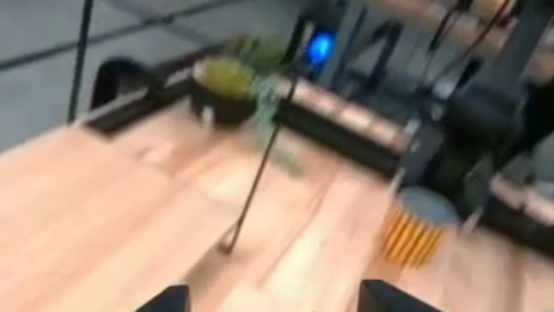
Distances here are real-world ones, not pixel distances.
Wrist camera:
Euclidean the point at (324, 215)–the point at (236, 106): 18.5 cm
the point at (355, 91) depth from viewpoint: 291.6 cm
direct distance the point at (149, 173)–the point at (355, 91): 247.6 cm
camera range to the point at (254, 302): 48.3 cm
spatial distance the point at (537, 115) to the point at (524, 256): 180.0 cm
